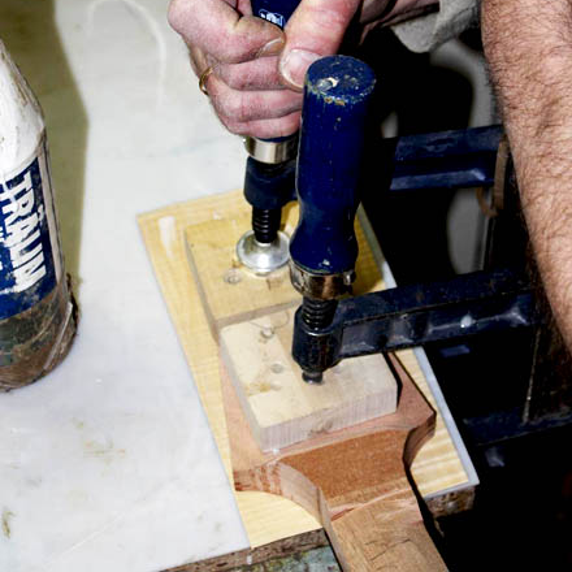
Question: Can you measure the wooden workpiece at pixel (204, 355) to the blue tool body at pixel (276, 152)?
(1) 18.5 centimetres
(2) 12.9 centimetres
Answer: 2

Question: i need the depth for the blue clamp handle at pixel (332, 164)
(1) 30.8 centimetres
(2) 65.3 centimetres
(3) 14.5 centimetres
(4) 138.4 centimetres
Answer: 2

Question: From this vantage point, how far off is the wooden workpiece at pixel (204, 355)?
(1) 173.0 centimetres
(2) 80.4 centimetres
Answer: 2

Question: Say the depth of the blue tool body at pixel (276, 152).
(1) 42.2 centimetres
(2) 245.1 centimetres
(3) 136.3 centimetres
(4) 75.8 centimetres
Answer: 4

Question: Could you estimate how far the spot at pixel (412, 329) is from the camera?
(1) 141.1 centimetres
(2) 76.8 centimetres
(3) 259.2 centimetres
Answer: 2

